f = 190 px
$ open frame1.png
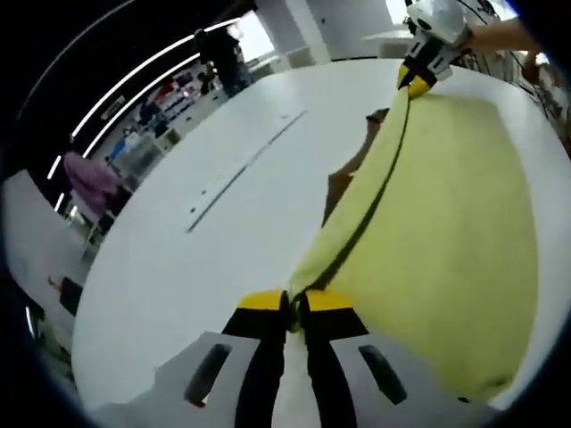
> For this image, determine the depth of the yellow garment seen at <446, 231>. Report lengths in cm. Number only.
10.2
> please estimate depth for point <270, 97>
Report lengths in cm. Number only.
46.9
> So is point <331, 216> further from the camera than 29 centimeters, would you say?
no
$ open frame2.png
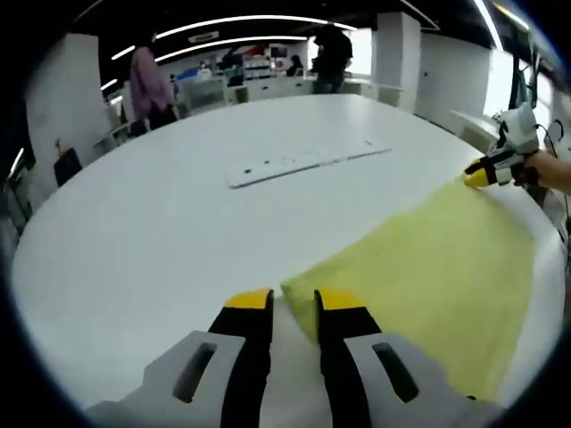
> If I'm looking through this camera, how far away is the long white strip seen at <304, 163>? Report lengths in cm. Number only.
27.1
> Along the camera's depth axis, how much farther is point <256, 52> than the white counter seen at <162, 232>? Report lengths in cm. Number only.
383.7
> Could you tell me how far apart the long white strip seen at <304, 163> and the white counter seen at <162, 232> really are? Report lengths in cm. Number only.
21.1
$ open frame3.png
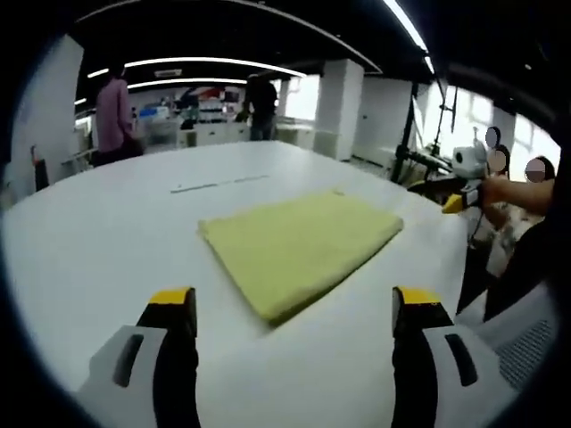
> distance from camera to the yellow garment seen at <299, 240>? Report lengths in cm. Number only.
29.6
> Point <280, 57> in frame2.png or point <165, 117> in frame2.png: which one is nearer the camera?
point <165, 117> in frame2.png
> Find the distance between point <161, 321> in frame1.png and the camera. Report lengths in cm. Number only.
15.3
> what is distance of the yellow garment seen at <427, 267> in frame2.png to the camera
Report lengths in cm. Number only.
13.2
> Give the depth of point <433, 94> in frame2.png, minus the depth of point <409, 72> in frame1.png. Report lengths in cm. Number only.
271.2
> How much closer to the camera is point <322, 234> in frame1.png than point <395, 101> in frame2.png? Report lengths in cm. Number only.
287.7
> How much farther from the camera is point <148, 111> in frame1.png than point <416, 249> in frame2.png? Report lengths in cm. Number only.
357.2
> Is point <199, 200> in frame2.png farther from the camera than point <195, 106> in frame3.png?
no
